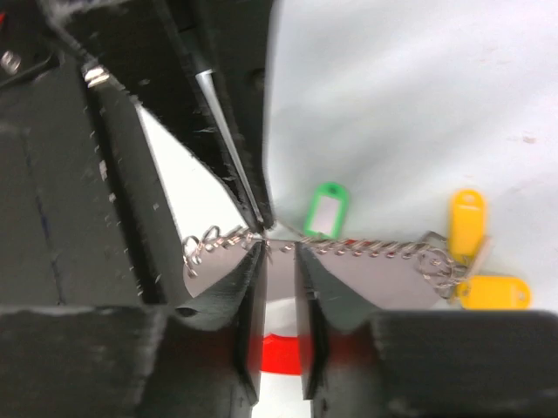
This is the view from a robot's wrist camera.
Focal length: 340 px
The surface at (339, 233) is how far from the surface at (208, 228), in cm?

Close to 9.4 centimetres.

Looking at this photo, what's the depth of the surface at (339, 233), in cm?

I'd say 23.4 centimetres.

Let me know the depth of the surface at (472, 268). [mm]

Somewhere near 211 millimetres.

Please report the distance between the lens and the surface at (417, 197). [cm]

About 22.9 centimetres from the camera.

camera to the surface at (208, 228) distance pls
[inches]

Somewhere near 9.8 inches.

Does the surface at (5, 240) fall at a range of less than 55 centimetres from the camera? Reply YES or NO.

YES

